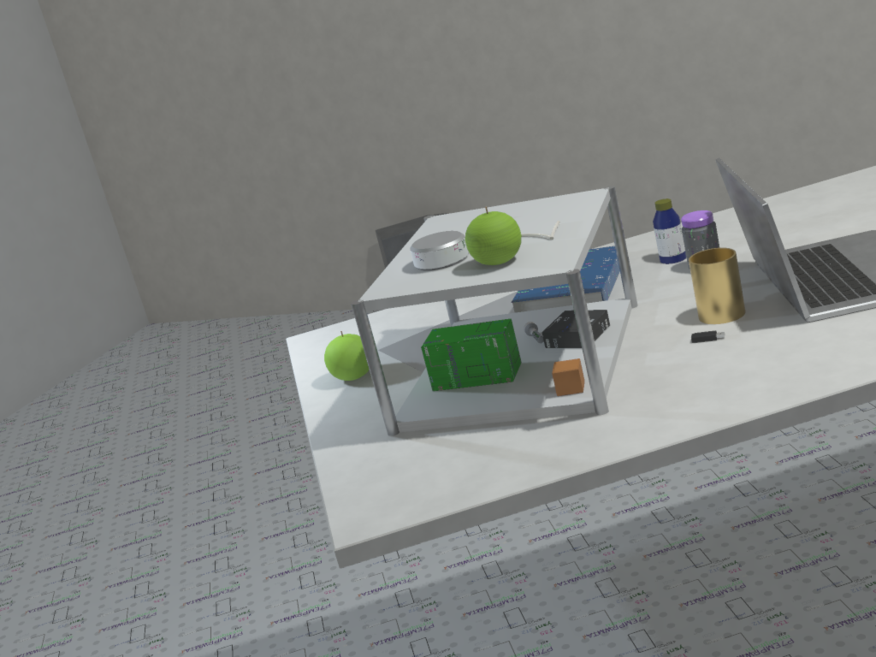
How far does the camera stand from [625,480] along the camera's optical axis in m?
3.357

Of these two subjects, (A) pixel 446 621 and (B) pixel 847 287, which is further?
(A) pixel 446 621

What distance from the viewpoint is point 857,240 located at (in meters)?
2.033

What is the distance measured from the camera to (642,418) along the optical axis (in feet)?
5.339

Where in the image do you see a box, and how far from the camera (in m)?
(471,355), 1.807 m

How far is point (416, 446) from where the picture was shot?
5.639ft

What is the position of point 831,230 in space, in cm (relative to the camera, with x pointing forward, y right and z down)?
(214.7, 71.4, -17.8)

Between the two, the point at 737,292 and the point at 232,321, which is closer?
the point at 737,292

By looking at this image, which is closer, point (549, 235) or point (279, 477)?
point (549, 235)

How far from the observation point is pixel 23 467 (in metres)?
4.556

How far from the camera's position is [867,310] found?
5.859 feet

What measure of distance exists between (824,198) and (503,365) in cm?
90.2

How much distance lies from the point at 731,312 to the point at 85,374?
164.03 inches

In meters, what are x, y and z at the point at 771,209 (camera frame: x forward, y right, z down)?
(2.344, 0.660, -0.236)

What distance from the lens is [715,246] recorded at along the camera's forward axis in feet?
6.834

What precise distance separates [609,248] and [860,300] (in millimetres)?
570

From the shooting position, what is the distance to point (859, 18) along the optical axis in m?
4.008

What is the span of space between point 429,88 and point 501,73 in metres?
0.327
